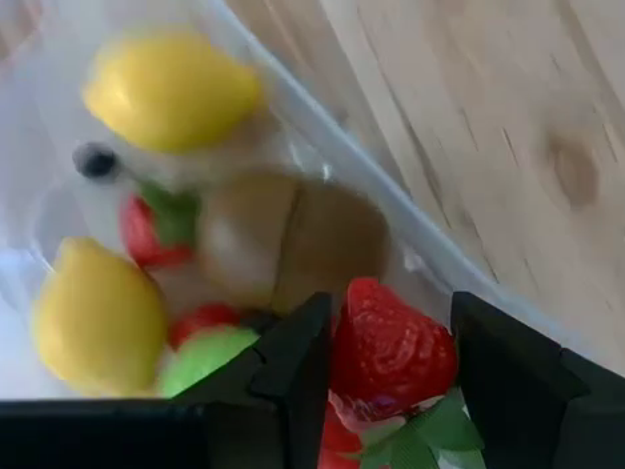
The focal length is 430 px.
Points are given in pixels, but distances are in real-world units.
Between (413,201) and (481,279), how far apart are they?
0.04 m

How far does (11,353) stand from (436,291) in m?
0.18

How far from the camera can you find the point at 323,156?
0.18m

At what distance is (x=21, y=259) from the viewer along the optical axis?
0.20m

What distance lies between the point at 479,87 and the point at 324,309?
127 millimetres

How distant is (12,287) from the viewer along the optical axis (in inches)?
7.82

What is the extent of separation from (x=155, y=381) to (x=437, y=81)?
0.518ft

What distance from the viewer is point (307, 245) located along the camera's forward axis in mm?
132

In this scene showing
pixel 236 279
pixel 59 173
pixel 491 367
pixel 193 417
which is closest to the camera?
pixel 193 417

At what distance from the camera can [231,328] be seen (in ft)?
0.47

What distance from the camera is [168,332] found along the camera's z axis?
16.4cm

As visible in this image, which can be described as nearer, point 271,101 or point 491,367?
point 491,367

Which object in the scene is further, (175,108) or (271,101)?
(271,101)

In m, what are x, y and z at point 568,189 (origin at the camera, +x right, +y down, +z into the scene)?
(0.104, -0.018, 0.165)

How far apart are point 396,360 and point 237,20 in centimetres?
16.0

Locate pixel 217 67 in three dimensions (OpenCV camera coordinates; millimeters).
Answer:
(-32, -58, 154)

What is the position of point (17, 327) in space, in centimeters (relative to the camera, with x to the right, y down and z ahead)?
(-12.5, 4.0, 19.8)

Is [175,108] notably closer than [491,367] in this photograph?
No

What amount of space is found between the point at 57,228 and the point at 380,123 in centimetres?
14.4

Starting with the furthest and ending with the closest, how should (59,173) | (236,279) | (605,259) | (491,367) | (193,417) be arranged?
(59,173) > (605,259) > (236,279) > (491,367) > (193,417)

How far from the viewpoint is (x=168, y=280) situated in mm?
178

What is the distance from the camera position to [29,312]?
19.7 cm

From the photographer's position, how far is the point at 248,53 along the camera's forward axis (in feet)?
0.61
